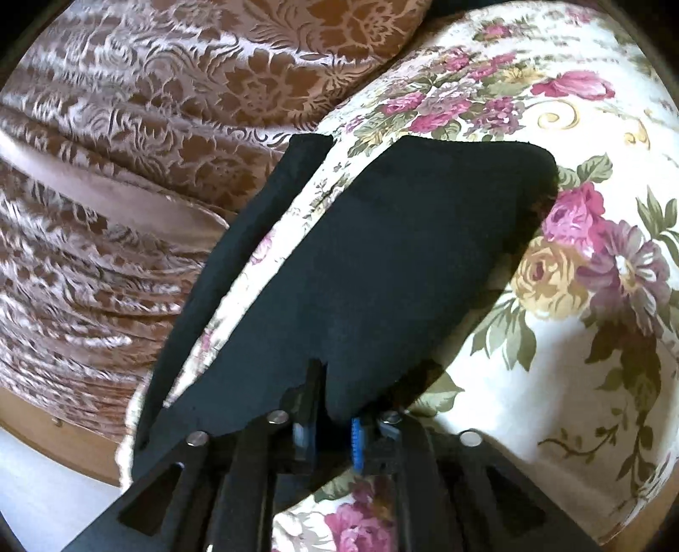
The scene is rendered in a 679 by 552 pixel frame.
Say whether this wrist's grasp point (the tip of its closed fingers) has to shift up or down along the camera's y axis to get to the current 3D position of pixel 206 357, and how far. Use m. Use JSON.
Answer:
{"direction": "down", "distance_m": 0.043}

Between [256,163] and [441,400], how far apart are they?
0.531m

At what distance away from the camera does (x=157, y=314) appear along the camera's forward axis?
22.68 inches

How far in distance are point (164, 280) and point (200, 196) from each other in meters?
0.232

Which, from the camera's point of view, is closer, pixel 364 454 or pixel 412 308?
pixel 364 454

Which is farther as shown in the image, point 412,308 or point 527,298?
point 412,308

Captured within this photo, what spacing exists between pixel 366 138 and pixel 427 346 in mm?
251

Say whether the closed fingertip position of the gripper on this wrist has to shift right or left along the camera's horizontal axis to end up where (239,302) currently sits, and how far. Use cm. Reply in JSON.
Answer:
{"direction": "left", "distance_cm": 11.4}

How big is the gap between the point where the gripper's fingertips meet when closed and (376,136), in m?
0.239

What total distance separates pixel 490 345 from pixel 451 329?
17 millimetres

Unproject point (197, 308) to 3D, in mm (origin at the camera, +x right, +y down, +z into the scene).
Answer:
(-204, 21, 351)

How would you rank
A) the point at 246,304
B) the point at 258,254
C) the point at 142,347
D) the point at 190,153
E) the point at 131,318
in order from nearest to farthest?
the point at 246,304
the point at 258,254
the point at 190,153
the point at 131,318
the point at 142,347

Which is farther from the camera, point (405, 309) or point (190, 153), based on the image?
point (190, 153)

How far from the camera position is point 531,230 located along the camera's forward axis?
80 mm

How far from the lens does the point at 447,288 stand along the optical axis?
0.298 feet

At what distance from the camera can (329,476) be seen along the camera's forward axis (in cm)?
9.4

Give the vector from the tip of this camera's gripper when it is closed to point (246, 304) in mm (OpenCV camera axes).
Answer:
(-98, -25, 148)

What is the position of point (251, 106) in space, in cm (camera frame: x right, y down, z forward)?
(-16.4, -36.9, 39.6)

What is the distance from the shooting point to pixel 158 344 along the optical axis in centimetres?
62.3

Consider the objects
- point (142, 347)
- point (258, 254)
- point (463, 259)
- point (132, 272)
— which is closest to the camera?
point (463, 259)

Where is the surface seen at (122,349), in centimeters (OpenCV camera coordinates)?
(-60.6, 15.7, 55.4)

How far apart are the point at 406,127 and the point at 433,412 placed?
241mm

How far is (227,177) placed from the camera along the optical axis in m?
0.462

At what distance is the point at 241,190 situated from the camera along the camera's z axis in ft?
1.633

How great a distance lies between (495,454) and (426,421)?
3.2cm

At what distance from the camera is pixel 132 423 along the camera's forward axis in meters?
0.618

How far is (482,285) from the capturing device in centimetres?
8.8
